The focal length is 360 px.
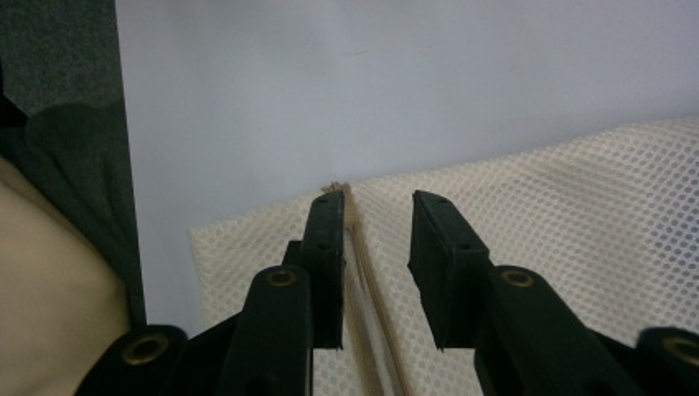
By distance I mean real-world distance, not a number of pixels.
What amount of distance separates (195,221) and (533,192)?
0.160 meters

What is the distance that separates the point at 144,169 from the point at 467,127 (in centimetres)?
15.9

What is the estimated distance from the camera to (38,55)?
79.7cm

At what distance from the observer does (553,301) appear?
0.206ft

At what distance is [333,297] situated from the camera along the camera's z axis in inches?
2.81

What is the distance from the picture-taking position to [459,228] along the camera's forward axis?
0.081 m

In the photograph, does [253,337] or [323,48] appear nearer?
[253,337]

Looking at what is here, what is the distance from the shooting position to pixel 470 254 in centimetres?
7.2

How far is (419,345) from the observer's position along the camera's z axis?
148mm

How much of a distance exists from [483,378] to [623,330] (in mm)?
134

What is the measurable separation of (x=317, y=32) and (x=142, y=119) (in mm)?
98

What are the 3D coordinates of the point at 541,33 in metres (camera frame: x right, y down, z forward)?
(0.111, -0.095, 0.206)

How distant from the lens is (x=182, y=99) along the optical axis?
0.174m

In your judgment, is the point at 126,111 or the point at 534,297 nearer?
the point at 534,297

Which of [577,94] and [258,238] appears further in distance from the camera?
[577,94]

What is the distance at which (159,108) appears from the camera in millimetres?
172

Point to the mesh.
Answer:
(577, 198)

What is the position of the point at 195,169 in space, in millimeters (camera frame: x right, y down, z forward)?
(-72, -13, 167)
